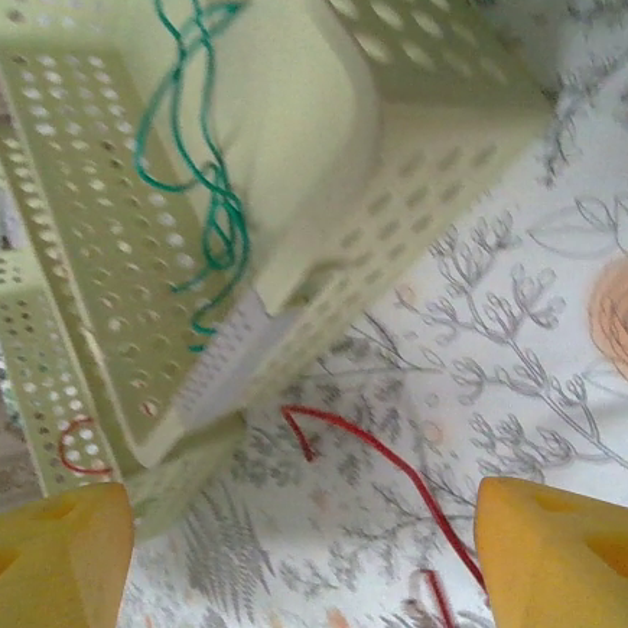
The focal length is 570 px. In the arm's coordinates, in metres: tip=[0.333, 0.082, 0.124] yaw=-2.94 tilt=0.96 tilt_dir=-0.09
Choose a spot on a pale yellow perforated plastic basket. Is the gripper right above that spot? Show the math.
Pale yellow perforated plastic basket: pixel (371, 106)
Where the gripper would land: (621, 365)
Offset right in the picture ≈ -0.013 m
Offset up in the picture ≈ 0.067 m
Picture right, in the arm's axes = (cos(yaw), sin(yaw)) = (cos(-2.94), sin(-2.94)) = (-0.980, -0.200)
Picture up, in the arm's axes = (-sin(yaw), cos(yaw)) = (0.200, -0.980)
Move = offset right × picture right + offset up × picture up = -0.013 × (-0.980, -0.200) + 0.067 × (0.200, -0.980) = (0.026, -0.063) m
New position = tip + move = (0.333, 0.082) + (0.026, -0.063) = (0.359, 0.019) m
Distance to move = √(0.026² + (-0.063)²) = 0.068 m
Lined up (within 0.02 m)? 0.068 ≥ 0.02, so no
